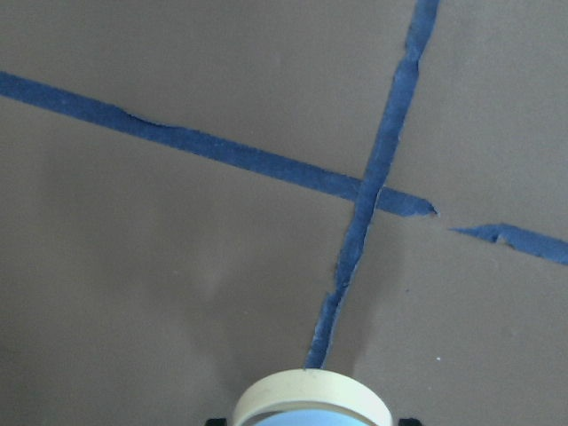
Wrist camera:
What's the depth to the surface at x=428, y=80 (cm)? 17.6 centimetres
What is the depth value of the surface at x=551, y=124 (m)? 0.178 metres
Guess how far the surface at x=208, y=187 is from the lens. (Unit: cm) 18.1 centimetres
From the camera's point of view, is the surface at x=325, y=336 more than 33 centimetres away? no
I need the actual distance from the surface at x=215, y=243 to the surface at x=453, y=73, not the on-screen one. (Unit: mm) 127 millimetres
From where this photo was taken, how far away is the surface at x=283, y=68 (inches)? 6.9 inches
